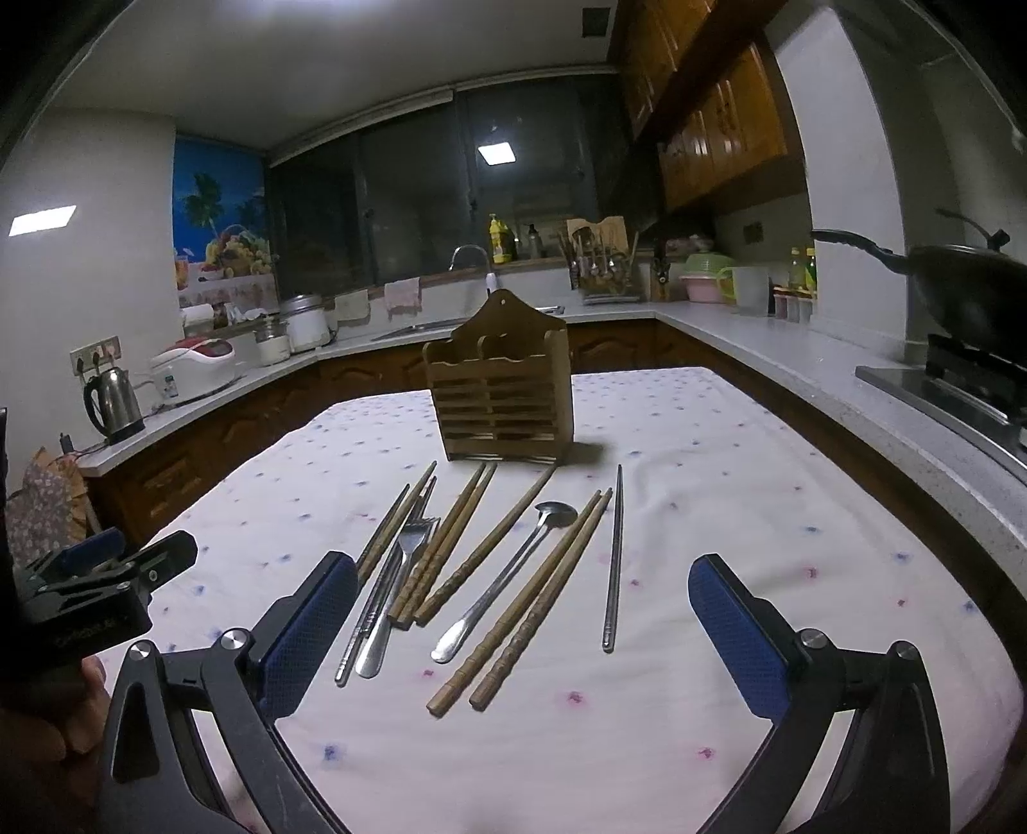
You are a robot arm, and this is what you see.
**Question:** The slatted wooden utensil holder — how wide is it in reality in centimetres? Round it.
**Answer:** 15 centimetres wide.

**Question:** For the log: distance between the wooden chopstick at <490, 684> and the small steel spoon at <554, 514> in centimetres? Round it.
**Answer:** My estimate is 16 centimetres.

**Question:** Is the slatted wooden utensil holder nearer to the camera than the small steel spoon at <554, 514>, or the other way round?
**Answer:** That would be the small steel spoon.

